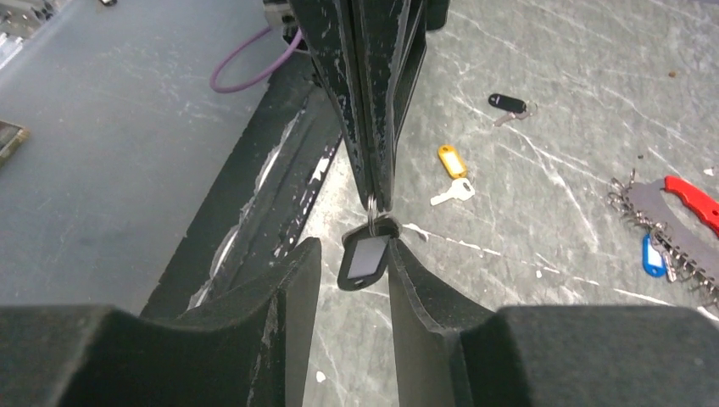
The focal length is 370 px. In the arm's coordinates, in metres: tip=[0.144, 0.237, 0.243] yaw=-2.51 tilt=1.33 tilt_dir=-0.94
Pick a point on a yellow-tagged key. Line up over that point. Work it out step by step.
Yellow-tagged key: pixel (450, 158)
Where the gripper would land: (361, 327)
Gap right in the image ≈ 0.105 m
Gap up in the image ≈ 0.193 m
Image right, in the arm's axes = (cos(yaw), sin(yaw)) = (cos(-2.51), sin(-2.51)) = (-0.807, -0.590)
Image up, in the arm's axes = (-sin(yaw), cos(yaw)) = (0.590, -0.807)
Move = gap right × image right + gap up × image up = 0.105 × (-0.807, -0.590) + 0.193 × (0.590, -0.807) = (0.029, -0.218) m
Target = tip + move = (0.144, 0.237) + (0.029, -0.218) = (0.173, 0.019) m
Length of the move = √(0.029² + (-0.218)²) = 0.220 m
Lined up already (within 0.02 m)? 0.220 ≥ 0.02, so no
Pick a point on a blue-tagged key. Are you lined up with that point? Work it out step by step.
Blue-tagged key: pixel (654, 266)
Where the gripper would land: (361, 327)
Gap right in the image ≈ 0.310 m
Gap up in the image ≈ 0.061 m
Image right, in the arm's axes = (cos(yaw), sin(yaw)) = (cos(-2.51), sin(-2.51)) = (-0.807, -0.590)
Image up, in the arm's axes = (-sin(yaw), cos(yaw)) = (0.590, -0.807)
Move = gap right × image right + gap up × image up = 0.310 × (-0.807, -0.590) + 0.061 × (0.590, -0.807) = (-0.214, -0.232) m
Target = tip + move = (0.144, 0.237) + (-0.214, -0.232) = (-0.070, 0.005) m
Length of the move = √((-0.214)² + (-0.232)²) = 0.316 m
Lined up (within 0.02 m)? 0.316 ≥ 0.02, so no
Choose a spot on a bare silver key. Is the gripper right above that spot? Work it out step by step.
Bare silver key: pixel (460, 191)
Where the gripper would land: (361, 327)
Gap right in the image ≈ 0.113 m
Gap up in the image ≈ 0.151 m
Image right, in the arm's axes = (cos(yaw), sin(yaw)) = (cos(-2.51), sin(-2.51)) = (-0.807, -0.590)
Image up, in the arm's axes = (-sin(yaw), cos(yaw)) = (0.590, -0.807)
Move = gap right × image right + gap up × image up = 0.113 × (-0.807, -0.590) + 0.151 × (0.590, -0.807) = (-0.002, -0.189) m
Target = tip + move = (0.144, 0.237) + (-0.002, -0.189) = (0.142, 0.048) m
Length of the move = √((-0.002)² + (-0.189)²) = 0.189 m
Lined up (within 0.02 m)? 0.189 ≥ 0.02, so no
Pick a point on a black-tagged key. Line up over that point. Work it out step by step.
Black-tagged key: pixel (503, 102)
Where the gripper would land: (361, 327)
Gap right in the image ≈ 0.183 m
Gap up in the image ≈ 0.282 m
Image right, in the arm's axes = (cos(yaw), sin(yaw)) = (cos(-2.51), sin(-2.51)) = (-0.807, -0.590)
Image up, in the arm's axes = (-sin(yaw), cos(yaw)) = (0.590, -0.807)
Move = gap right × image right + gap up × image up = 0.183 × (-0.807, -0.590) + 0.282 × (0.590, -0.807) = (0.019, -0.336) m
Target = tip + move = (0.144, 0.237) + (0.019, -0.336) = (0.163, -0.099) m
Length of the move = √(0.019² + (-0.336)²) = 0.337 m
Lined up already (within 0.02 m)? 0.337 ≥ 0.02, so no
